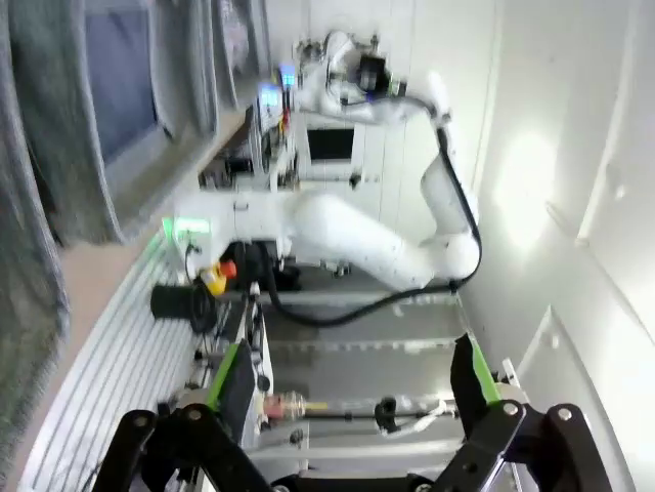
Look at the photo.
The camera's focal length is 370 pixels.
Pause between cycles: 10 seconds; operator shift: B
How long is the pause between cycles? The pause between cycles is 10 seconds.
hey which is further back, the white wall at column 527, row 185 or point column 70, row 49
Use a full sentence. Of the white wall at column 527, row 185 and point column 70, row 49, the one with the larger depth is the white wall at column 527, row 185.
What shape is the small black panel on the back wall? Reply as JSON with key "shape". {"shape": "rectangle"}
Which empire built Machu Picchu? The Inca Empire
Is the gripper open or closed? The gripper is open.
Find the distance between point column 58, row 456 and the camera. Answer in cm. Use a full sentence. Point column 58, row 456 appears at a camera distance of 35.7 centimetres.
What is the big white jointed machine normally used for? Moving and handling objects
